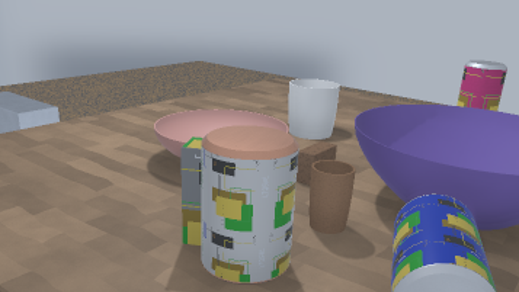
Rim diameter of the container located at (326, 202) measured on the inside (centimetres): 3.7
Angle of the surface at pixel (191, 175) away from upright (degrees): 0
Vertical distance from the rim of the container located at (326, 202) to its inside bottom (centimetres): 5.6
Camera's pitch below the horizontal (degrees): 18
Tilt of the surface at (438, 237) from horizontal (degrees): 12
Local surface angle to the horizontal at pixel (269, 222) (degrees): 90
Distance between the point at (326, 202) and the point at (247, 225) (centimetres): 11.8
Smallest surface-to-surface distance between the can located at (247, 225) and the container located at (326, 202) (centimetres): 5.1
